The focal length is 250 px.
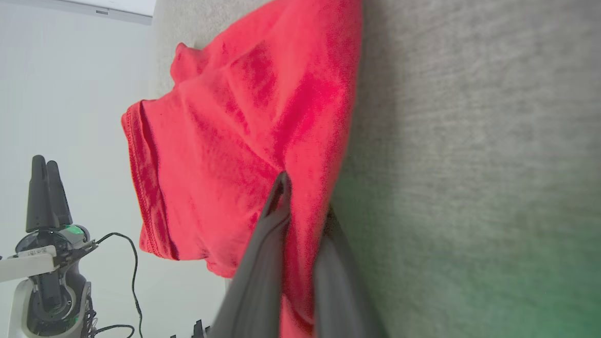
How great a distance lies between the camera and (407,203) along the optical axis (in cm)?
8.4

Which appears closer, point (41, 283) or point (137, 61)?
point (41, 283)

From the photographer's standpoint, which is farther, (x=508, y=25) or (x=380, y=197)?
(x=380, y=197)

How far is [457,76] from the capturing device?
0.066m

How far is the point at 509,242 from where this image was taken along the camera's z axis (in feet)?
0.211

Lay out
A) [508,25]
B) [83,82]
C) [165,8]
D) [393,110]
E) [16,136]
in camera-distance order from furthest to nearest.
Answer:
[83,82], [16,136], [165,8], [393,110], [508,25]

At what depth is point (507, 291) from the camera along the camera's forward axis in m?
0.067

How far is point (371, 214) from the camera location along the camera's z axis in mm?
96

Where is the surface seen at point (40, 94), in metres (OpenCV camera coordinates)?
(-0.819, -0.233, 0.733)

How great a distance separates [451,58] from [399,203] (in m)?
0.046

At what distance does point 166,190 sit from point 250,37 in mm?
139

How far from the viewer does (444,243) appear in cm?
7.8

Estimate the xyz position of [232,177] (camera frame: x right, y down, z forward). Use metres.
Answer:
(-0.035, 0.004, 0.126)

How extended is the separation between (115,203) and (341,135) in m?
0.985

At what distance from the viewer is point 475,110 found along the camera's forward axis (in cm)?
6.4

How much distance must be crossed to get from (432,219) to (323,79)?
2.16 inches

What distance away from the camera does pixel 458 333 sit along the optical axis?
0.080m
